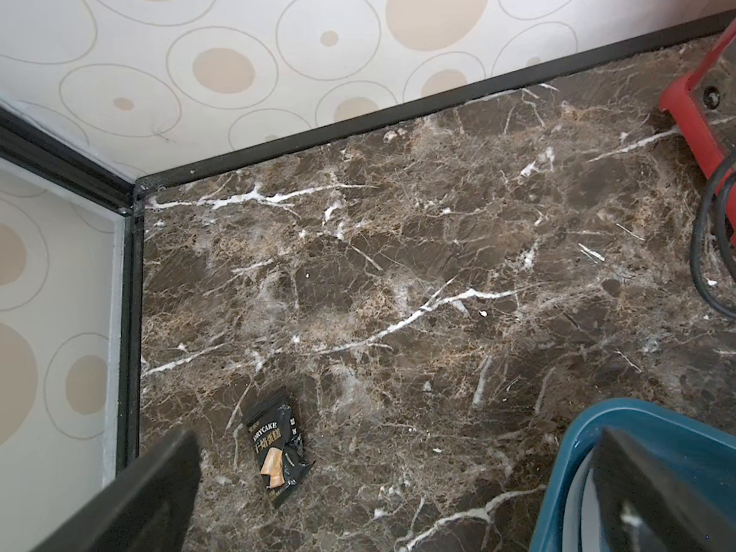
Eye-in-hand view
Operator check: the small black snack packet left or right of TCP?
Answer:
Left
